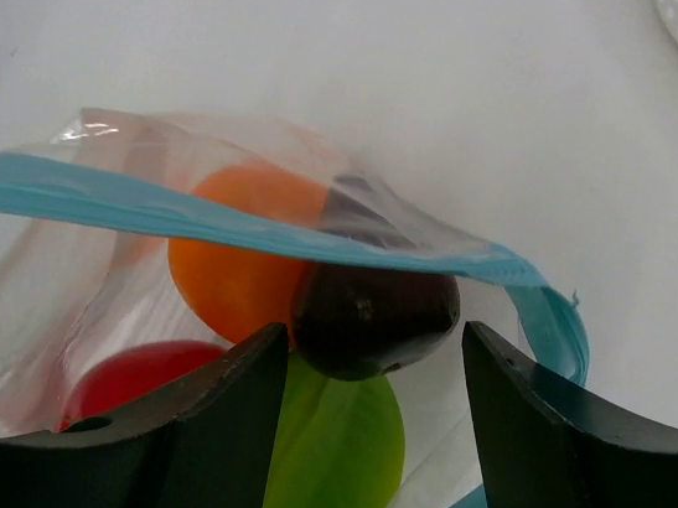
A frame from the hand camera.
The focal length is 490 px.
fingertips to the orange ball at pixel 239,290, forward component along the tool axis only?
About 1.0 in.
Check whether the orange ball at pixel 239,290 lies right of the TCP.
No.
